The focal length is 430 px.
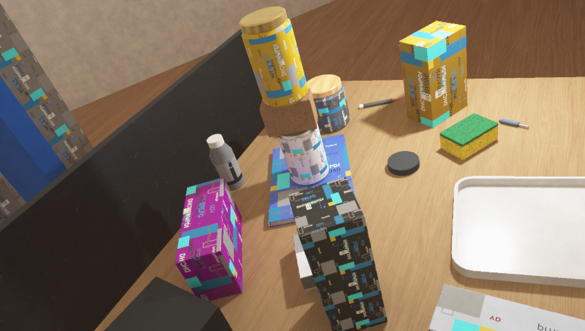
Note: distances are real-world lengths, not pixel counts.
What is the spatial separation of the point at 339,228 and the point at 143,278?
0.429 meters

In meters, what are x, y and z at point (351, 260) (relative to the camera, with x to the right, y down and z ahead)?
(0.065, 0.104, 0.469)

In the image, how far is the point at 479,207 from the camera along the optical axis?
651mm

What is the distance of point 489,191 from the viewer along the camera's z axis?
67.3 cm

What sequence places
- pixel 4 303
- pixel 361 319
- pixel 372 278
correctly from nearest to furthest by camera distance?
pixel 372 278 → pixel 361 319 → pixel 4 303

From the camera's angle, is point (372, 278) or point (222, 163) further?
point (222, 163)

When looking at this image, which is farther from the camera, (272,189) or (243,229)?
(272,189)

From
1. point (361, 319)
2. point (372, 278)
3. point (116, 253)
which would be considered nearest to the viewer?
point (372, 278)

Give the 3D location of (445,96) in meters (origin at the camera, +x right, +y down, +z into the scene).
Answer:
(0.296, -0.133, 0.828)

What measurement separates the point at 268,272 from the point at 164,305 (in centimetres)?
16.0

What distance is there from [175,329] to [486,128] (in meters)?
0.594

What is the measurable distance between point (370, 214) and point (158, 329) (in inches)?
14.30

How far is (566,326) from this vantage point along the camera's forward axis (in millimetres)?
412

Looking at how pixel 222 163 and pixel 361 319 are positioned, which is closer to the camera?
pixel 361 319

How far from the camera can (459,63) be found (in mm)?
811

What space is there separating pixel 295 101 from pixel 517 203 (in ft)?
1.214

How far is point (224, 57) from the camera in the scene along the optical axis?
1076 millimetres

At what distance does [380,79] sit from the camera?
8.674ft

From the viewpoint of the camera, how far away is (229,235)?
65.8cm

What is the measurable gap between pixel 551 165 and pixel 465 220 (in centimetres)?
18.3

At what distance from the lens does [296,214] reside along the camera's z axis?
1.525 ft

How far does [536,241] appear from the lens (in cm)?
58.0

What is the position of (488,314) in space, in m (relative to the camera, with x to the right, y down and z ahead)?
(0.202, 0.154, 0.441)
